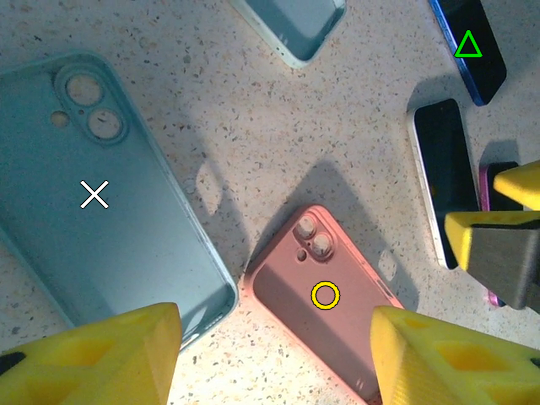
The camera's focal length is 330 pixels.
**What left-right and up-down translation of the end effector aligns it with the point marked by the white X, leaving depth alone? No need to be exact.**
Roughly 0.09 meters left and 0.01 meters up.

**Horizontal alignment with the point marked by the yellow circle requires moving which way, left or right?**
Hmm, right.

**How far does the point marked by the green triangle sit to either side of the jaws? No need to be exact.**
About 0.19 meters right.

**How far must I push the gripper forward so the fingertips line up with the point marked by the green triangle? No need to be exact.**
0.29 meters ahead.

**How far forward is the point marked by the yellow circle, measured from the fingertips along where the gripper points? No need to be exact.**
Around 0.10 meters forward.

